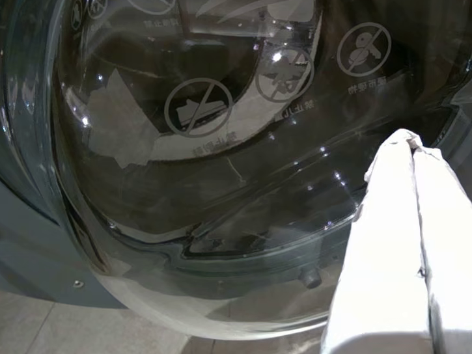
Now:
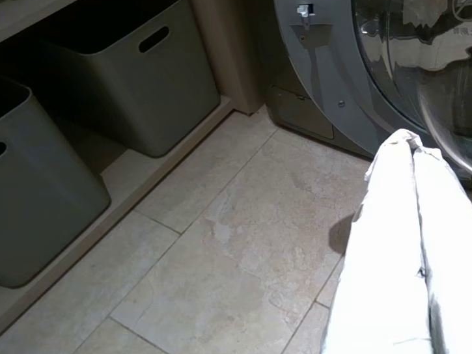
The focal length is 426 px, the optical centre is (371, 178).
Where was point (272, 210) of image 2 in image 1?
out of view
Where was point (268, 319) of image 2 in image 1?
out of view
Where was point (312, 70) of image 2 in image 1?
[2, 270]
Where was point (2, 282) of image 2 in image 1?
out of view
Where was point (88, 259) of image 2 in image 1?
out of view
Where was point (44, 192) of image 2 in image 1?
out of view
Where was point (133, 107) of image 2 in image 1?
out of view
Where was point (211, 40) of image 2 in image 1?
out of view
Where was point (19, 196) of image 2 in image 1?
out of view
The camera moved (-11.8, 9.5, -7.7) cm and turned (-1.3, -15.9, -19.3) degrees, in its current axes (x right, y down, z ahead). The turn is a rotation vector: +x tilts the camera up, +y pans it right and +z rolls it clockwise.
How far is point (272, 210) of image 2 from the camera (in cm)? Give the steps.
Same point in image 1: out of view, so can't triangulate
Depth by eye ≈ 96.4 cm
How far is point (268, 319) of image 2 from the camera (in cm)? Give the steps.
Same point in image 1: out of view, so can't triangulate
Depth by eye ≈ 80.7 cm
